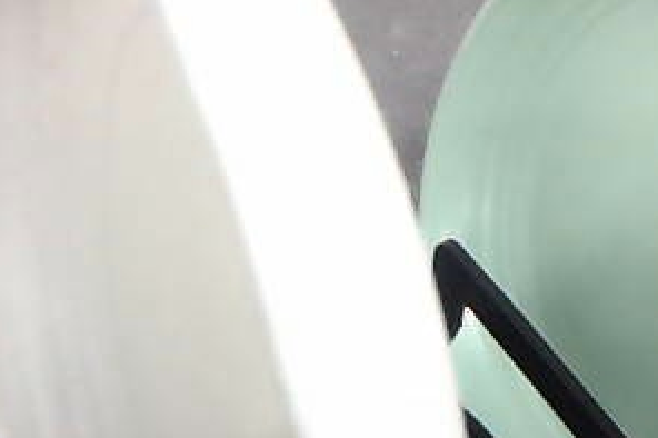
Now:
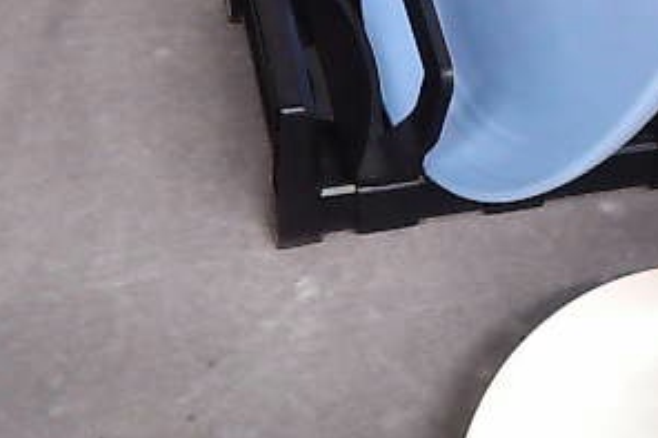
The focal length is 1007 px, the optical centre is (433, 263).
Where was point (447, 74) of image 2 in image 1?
out of view
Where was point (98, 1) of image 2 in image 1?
out of view
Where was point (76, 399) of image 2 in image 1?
out of view
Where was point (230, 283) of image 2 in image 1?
out of view
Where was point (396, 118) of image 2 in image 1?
out of view
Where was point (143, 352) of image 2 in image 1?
out of view
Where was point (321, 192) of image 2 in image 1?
out of view
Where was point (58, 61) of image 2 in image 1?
out of view
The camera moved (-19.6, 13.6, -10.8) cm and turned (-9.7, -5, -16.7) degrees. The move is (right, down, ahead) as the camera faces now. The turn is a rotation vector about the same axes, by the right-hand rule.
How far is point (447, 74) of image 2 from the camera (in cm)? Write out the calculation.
Match in image 1: out of view, so can't triangulate
Estimated depth ≈ 32.1 cm
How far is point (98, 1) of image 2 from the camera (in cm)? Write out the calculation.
Match in image 1: out of view, so can't triangulate
Estimated depth ≈ 41.2 cm
